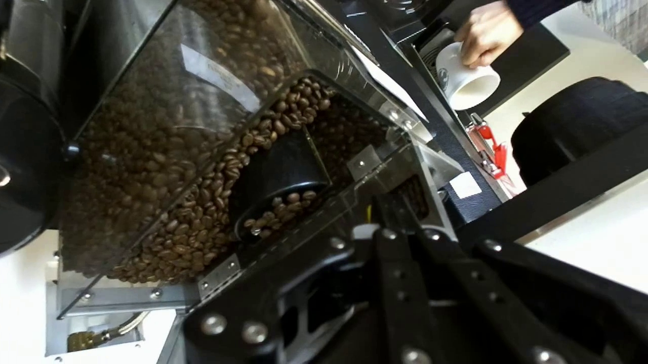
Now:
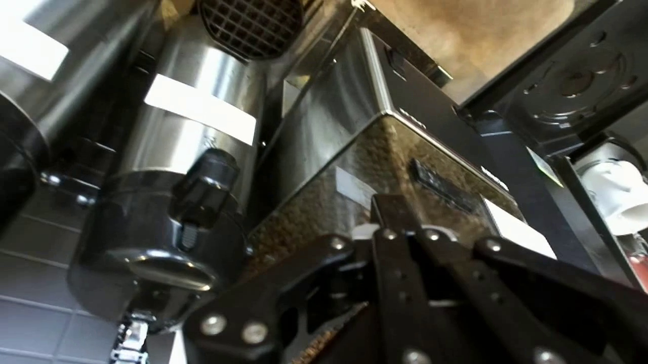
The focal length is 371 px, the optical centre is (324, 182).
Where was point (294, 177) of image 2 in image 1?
[121, 48]
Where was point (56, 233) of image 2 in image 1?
out of view
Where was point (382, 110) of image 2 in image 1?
out of view
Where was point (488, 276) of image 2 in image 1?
on the gripper
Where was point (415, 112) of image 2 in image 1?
out of view
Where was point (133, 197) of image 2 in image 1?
out of view
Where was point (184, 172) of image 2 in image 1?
out of view
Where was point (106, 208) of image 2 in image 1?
out of view
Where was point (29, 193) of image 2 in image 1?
out of view
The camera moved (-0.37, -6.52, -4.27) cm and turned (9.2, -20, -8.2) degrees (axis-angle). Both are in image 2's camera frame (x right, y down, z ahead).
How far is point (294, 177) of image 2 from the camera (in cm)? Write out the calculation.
In image 1: (121, 48)
Lens distortion: small
Corrected for the turn = (121, 48) rotated by (-9.2, 20, 8.2) degrees = (286, 108)
Disparity in y = 108 - 177 = -69 px
Pixels from centre = 108 - 182 = -74 px
Depth = (focal length × move down - pixels from centre × move ahead) / disparity = (371 × (-6.52) - (-74) × (-4.27)) / (-69) = (-2418.92 - 315.98) / (-69) = -2734.9 / (-69) = 39.6 cm
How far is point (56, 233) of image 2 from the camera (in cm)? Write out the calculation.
In image 1: out of view, so can't triangulate
Estimated depth ≈ 44.8 cm
